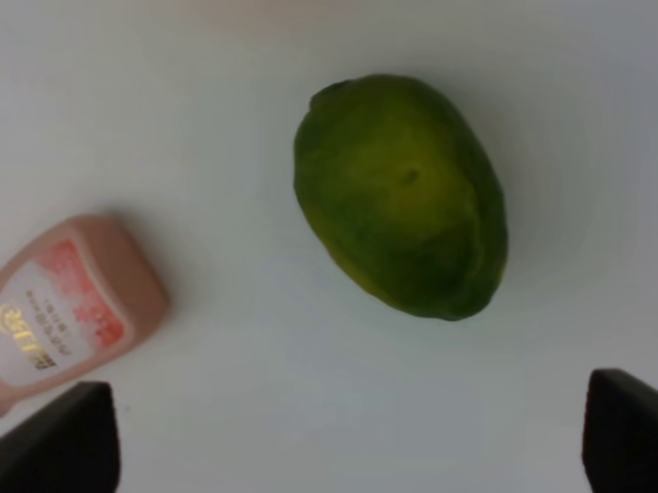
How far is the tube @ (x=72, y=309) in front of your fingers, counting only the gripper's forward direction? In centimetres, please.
10.8 cm
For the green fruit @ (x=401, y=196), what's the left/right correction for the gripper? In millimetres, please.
Right: 18 mm
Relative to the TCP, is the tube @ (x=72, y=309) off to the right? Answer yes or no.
No
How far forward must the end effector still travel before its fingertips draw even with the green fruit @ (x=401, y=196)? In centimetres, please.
7.8 cm
